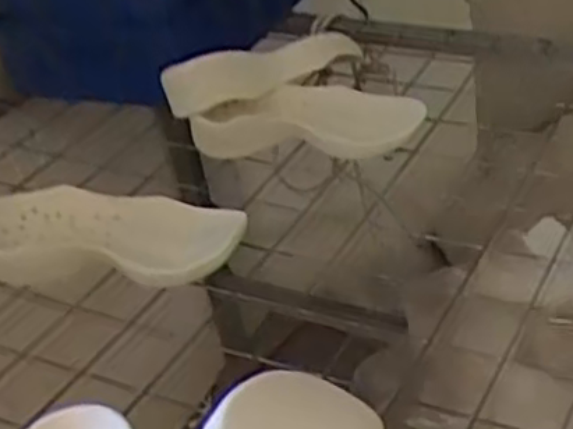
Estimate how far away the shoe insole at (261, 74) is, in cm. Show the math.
Opposite edges: (165, 96), (355, 42)
Physical size ~ 21.4 cm
Size in pixels = sqrt((355 - 165)**2 + (96 - 42)**2) = 198 px
Focal length ~ 890 px
Distance = focal length * physical size / size in pixels = 890 * 21.4 / 198 = 96.2 cm
